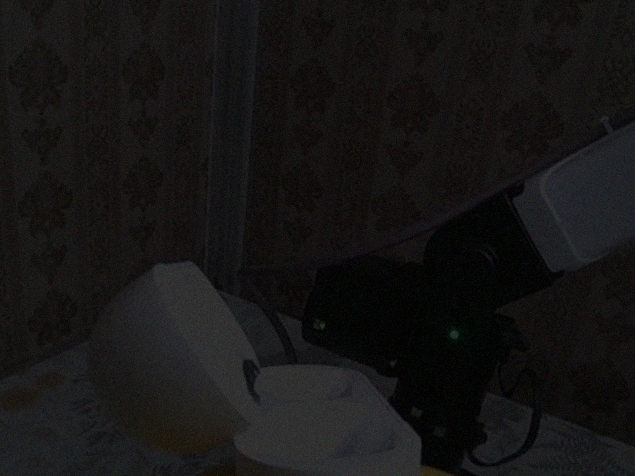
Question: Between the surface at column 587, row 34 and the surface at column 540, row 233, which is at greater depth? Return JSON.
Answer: {"answer": "surface at column 587, row 34"}

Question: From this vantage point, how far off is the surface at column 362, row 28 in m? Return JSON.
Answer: {"answer_m": 0.768}

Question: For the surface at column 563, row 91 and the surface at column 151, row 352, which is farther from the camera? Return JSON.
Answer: {"answer": "surface at column 563, row 91"}

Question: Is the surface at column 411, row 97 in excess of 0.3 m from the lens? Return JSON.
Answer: {"answer": true}

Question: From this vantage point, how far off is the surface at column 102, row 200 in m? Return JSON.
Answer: {"answer_m": 0.747}

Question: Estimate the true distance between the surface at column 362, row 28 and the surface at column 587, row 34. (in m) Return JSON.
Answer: {"answer_m": 0.255}

